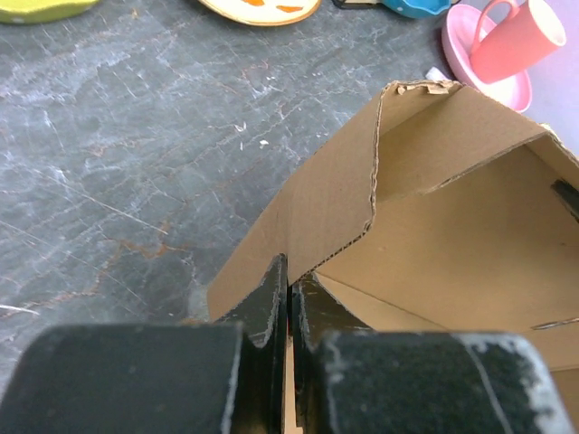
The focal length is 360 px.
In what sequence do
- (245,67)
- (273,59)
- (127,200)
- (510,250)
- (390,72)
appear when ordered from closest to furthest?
1. (510,250)
2. (127,200)
3. (245,67)
4. (273,59)
5. (390,72)

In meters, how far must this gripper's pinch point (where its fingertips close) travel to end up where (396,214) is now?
0.111

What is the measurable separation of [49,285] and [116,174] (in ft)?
0.278

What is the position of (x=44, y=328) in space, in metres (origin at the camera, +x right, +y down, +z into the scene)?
(-0.146, 0.064, 0.205)

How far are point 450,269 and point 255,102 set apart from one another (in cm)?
22.2

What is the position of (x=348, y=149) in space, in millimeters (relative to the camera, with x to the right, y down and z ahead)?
(19, -25, 127)

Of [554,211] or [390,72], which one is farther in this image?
[390,72]

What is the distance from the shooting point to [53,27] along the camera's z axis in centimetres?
26.2

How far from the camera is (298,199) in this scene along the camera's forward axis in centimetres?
14.6

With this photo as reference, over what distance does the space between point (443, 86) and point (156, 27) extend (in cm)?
27.2

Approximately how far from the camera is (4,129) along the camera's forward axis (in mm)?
226

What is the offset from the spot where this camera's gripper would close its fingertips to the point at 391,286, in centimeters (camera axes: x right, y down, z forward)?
(7.8, 3.5, 13.0)

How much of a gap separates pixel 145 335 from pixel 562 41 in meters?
0.656

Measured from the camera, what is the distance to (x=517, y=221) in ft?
0.675

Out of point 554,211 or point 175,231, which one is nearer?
point 554,211

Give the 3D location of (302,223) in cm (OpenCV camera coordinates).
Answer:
(0.3, 0.2, 13.5)

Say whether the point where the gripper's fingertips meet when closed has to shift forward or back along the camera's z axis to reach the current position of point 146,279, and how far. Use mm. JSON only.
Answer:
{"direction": "forward", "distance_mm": 90}

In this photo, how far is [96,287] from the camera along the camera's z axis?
22.3 centimetres

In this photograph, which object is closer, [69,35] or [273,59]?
[69,35]

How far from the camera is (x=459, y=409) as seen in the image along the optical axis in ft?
0.097

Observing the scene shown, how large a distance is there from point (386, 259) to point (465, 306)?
7.2cm

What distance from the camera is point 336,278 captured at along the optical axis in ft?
0.924

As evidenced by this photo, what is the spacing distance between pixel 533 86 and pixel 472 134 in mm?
610

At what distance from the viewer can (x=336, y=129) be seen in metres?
0.373

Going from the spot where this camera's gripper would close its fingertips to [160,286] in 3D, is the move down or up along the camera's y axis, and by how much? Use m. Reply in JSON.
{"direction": "down", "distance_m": 0.028}

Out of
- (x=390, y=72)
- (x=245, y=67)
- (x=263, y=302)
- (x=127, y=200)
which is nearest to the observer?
(x=263, y=302)

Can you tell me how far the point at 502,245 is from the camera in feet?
0.732
